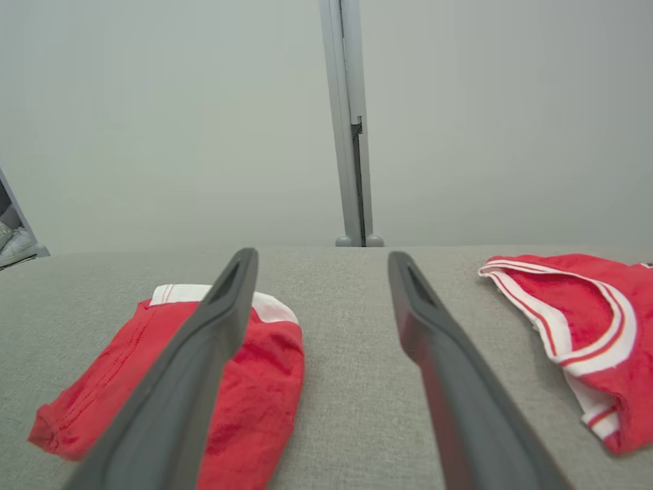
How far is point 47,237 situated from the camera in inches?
39.14

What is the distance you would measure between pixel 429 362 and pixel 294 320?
0.678 ft

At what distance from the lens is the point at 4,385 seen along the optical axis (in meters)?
0.29

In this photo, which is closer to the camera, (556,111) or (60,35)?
(556,111)

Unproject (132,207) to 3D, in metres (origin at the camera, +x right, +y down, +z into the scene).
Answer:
(-0.509, -0.099, 0.865)

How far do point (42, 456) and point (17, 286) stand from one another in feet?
1.22

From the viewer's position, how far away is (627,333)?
227 millimetres

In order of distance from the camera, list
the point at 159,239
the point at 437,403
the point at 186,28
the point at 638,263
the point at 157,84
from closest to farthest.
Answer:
the point at 437,403 → the point at 638,263 → the point at 186,28 → the point at 157,84 → the point at 159,239

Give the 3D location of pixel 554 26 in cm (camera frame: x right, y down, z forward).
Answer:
(36.5, -35.0, 51.0)

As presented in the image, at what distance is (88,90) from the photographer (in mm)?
739

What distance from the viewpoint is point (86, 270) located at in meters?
0.50

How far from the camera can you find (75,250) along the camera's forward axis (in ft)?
3.25

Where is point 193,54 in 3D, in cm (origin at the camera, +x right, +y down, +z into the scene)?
(-26.7, -38.3, 65.3)

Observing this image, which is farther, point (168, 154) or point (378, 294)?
point (168, 154)

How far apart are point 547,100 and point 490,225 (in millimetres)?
247

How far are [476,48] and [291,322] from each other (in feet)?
1.85

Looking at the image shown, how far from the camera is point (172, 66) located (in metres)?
0.67

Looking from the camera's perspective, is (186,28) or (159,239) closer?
(186,28)

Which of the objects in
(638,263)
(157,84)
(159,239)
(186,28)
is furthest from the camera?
(159,239)

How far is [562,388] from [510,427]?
0.729 feet

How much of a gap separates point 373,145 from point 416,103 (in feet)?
0.36

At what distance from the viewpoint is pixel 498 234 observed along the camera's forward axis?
0.69m

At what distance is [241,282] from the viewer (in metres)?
0.09
